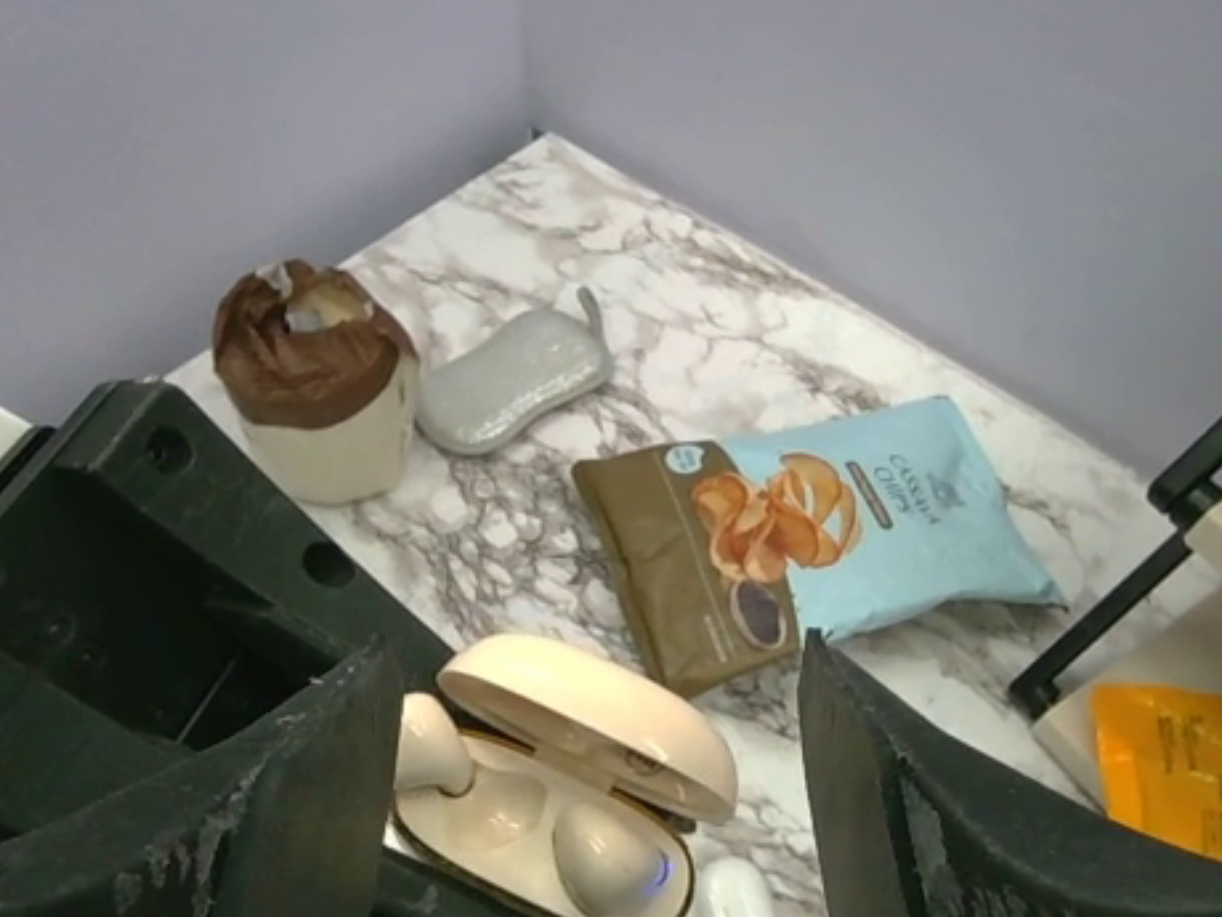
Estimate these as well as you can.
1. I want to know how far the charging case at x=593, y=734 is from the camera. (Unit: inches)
6.5 inches
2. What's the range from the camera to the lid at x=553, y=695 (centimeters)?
16.3 centimeters
